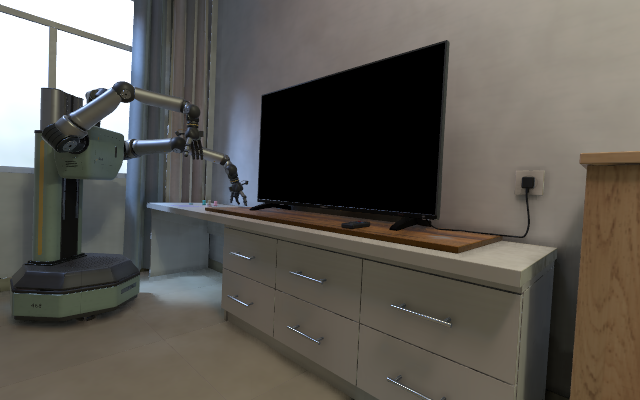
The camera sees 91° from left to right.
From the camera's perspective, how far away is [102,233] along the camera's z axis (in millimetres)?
2267

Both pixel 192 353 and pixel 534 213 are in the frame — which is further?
pixel 192 353

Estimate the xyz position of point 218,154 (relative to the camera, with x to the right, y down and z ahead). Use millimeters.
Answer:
(-642, -288, 1996)

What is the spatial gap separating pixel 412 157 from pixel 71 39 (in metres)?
2.429

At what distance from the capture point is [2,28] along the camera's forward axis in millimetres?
1908

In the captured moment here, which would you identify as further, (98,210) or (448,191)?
(98,210)

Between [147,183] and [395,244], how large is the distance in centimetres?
215.0

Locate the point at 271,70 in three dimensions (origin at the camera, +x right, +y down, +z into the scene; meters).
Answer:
(-0.323, -0.863, 2.105)

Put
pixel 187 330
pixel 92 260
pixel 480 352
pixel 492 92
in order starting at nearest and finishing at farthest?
pixel 480 352 → pixel 492 92 → pixel 187 330 → pixel 92 260

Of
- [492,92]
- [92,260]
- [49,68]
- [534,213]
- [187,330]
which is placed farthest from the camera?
[49,68]

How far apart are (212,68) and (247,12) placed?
54.8 cm

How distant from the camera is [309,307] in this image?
1.178 metres

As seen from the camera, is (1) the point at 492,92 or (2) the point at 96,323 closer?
(1) the point at 492,92

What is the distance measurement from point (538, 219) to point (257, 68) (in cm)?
192.1

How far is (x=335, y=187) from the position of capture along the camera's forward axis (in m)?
1.472

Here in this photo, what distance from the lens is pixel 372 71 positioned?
133.3cm

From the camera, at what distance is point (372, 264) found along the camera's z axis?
984 mm

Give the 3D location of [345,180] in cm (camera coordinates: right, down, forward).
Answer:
(11.6, -8.8, 143.0)

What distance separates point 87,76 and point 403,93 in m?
2.238

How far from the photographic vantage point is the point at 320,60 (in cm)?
178.8

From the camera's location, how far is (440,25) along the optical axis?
1307mm

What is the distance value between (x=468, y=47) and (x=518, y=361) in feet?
3.593

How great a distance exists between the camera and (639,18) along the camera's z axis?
903 mm
